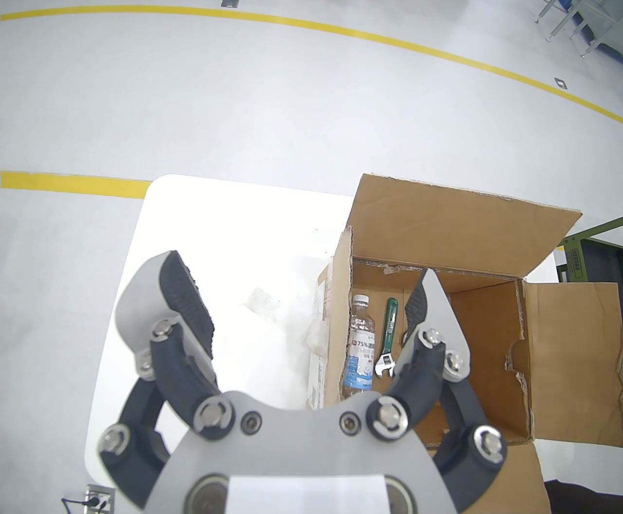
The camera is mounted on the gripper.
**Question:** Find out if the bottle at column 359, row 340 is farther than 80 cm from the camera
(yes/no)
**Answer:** No

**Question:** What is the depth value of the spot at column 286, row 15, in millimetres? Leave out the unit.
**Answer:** 1536

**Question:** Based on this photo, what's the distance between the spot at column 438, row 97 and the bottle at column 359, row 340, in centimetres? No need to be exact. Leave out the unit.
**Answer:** 186

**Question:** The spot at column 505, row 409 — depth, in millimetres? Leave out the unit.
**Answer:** 337

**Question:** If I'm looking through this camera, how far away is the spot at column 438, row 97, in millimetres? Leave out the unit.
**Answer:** 1514

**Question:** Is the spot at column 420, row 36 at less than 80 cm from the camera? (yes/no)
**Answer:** No

